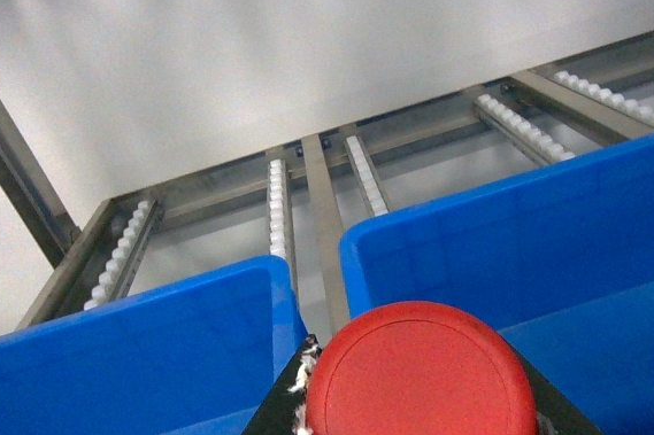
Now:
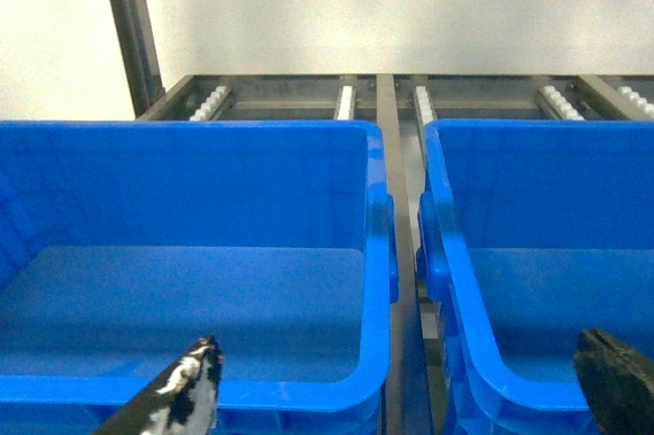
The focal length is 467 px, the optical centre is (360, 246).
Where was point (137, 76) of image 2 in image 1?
[39, 223]
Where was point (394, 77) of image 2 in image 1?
[320, 136]
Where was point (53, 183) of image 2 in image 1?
out of view
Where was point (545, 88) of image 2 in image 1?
[480, 99]
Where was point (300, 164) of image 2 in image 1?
[209, 325]
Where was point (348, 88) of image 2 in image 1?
[276, 163]
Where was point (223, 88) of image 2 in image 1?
[145, 203]
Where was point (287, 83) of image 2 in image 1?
[211, 175]
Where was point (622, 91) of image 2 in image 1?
[559, 77]
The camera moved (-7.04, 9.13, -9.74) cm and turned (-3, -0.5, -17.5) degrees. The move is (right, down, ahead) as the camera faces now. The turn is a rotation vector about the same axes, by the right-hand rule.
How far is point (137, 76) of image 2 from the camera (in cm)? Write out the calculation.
In image 1: (39, 223)
Lens distortion: small
Corrected for the turn = (39, 223) rotated by (3, 0.5, 17.5) degrees = (67, 104)
Shift in x = 67 - 137 = -70 px
Pixels from centre = 67 - 360 = -293 px
Depth = (focal length * move right - pixels from centre * move ahead) / shift = (467 * (-7.04) - (-293) * (-9.74)) / (-70) = (-3287.68 - 2853.82) / (-70) = -6141.5 / (-70) = 87.7 cm
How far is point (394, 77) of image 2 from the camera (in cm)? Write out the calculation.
In image 1: (320, 136)
Lens distortion: small
Corrected for the turn = (320, 136) rotated by (3, 0.5, 17.5) degrees = (363, 104)
Shift in x = 363 - 394 = -31 px
Pixels from centre = 363 - 360 = 3 px
Depth = (focal length * move right - pixels from centre * move ahead) / shift = (467 * (-7.04) - 3 * (-9.74)) / (-31) = (-3287.68 - (-29.22)) / (-31) = -3258.46 / (-31) = 105.1 cm
